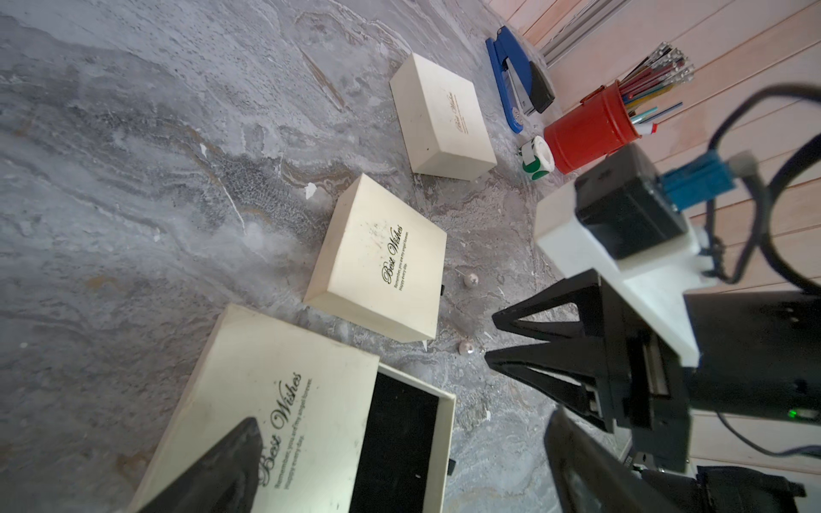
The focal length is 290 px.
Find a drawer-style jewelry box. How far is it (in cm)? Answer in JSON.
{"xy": [266, 351], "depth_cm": 12.3}
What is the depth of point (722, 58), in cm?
49.6
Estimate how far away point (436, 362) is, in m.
0.225
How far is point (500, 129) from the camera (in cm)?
40.2
